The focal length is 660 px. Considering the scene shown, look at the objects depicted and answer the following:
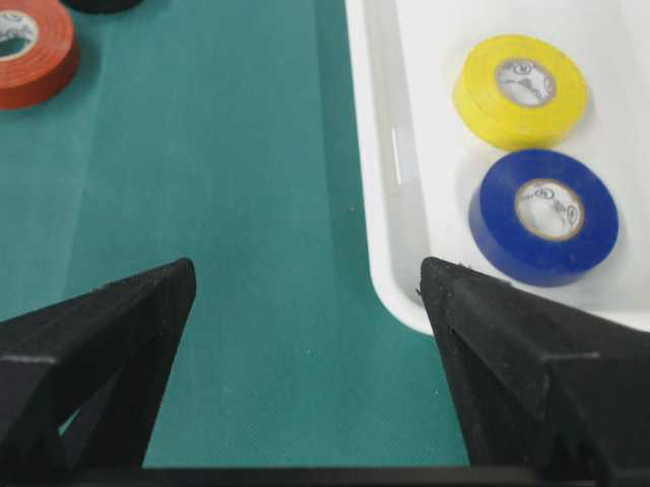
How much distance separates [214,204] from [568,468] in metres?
0.28

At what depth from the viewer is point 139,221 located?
33.4 centimetres

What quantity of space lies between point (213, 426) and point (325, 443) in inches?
1.98

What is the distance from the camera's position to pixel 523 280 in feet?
1.10

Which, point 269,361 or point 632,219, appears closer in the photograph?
point 269,361

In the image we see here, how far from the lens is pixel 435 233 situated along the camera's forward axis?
13.70 inches

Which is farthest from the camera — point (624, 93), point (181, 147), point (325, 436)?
point (624, 93)

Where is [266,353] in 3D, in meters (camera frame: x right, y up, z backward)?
(-0.026, -0.047, -0.310)

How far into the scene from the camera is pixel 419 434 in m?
0.30

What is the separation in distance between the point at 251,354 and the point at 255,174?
10.0 cm

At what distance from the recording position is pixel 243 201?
0.35 meters

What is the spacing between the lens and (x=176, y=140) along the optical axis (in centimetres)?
35.8

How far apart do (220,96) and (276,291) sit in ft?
0.41

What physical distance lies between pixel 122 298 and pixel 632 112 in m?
0.37

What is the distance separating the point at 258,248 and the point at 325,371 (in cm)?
7.2

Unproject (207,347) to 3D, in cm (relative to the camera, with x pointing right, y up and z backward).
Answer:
(-5.3, -4.4, -30.9)

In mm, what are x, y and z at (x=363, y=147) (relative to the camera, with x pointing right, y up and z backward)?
(20, 51, -320)

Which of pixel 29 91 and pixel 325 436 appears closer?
pixel 325 436

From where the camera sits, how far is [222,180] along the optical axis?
350mm

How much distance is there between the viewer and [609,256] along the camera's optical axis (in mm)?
354

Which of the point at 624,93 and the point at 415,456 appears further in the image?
the point at 624,93

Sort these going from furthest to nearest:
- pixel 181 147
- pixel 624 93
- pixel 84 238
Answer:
1. pixel 624 93
2. pixel 181 147
3. pixel 84 238

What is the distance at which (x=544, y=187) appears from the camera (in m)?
0.35
